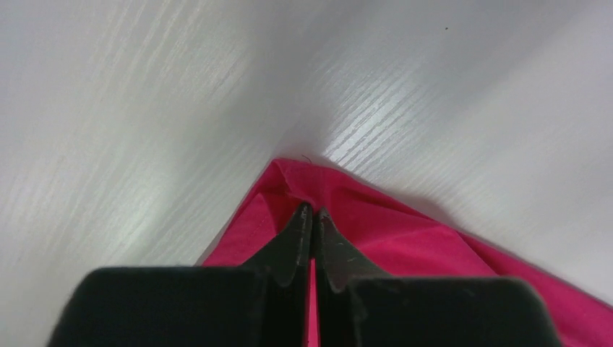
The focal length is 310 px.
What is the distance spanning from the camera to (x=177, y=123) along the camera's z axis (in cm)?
14.1

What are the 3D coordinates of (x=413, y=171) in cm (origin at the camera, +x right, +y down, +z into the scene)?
(5.3, -0.1, 16.3)

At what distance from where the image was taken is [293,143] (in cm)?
15.0

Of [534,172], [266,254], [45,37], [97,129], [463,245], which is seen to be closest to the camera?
[266,254]

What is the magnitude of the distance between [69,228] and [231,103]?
0.402ft

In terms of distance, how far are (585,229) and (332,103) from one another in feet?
0.603

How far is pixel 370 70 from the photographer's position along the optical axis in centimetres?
13.3

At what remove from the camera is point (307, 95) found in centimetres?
13.7

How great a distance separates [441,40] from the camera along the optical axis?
0.418ft

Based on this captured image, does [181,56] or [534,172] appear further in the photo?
[534,172]

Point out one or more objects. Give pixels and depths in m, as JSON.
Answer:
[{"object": "cloth", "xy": [405, 238], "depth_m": 0.179}]

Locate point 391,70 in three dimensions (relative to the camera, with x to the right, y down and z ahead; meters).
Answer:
(0.034, -0.044, 0.133)

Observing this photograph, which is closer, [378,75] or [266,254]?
[266,254]

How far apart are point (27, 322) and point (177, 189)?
0.572ft

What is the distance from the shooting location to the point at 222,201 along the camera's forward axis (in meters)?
0.167

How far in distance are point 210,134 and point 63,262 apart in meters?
0.134

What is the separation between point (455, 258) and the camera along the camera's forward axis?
0.189 m

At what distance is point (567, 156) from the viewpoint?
0.532ft
